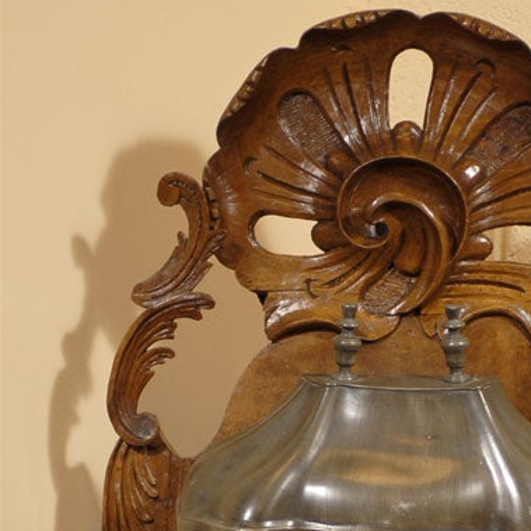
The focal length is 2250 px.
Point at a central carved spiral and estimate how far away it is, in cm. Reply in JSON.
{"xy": [405, 222], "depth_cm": 206.4}
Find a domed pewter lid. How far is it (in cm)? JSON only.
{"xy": [397, 485], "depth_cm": 190.0}
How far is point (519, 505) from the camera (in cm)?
189.6
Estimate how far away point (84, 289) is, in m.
2.10
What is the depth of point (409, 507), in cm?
189.3
